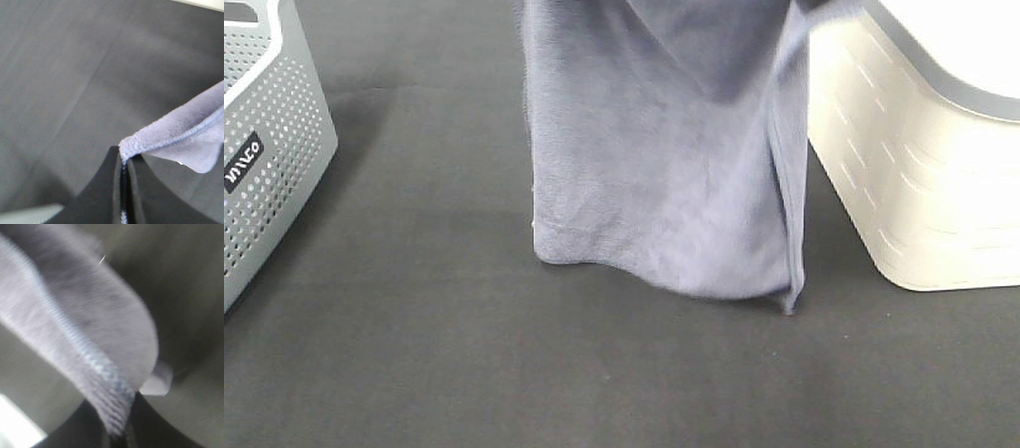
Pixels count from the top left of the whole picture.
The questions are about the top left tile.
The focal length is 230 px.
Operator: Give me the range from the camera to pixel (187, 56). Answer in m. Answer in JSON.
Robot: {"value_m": 0.472}
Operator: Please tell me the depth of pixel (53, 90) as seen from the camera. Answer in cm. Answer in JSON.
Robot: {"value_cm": 61.4}
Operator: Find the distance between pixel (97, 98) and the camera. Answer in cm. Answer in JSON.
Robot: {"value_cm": 54.9}
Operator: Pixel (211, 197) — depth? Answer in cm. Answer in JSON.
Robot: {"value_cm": 41.1}
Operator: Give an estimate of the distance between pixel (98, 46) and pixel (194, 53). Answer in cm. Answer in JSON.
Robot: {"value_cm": 23.5}
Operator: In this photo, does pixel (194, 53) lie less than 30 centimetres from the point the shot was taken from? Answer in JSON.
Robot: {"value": false}
